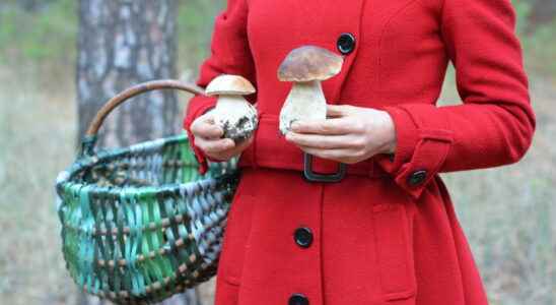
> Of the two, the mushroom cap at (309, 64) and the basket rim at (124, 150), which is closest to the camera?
From the camera's viewpoint, the closer of the mushroom cap at (309, 64) and the basket rim at (124, 150) is the mushroom cap.
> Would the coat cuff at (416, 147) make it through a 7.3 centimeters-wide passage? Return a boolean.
False
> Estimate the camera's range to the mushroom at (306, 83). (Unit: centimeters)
From the viewpoint of this photo, the mushroom at (306, 83) is 135.9 centimeters away.
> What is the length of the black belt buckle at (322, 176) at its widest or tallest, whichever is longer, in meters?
Lengthwise, the black belt buckle at (322, 176) comes in at around 0.059 meters.
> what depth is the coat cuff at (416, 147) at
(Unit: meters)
The camera is separated from the coat cuff at (416, 147) by 1.355 meters.
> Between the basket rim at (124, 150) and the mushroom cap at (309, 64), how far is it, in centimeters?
The direct distance between the mushroom cap at (309, 64) and the basket rim at (124, 150) works out to 69.6 centimeters.
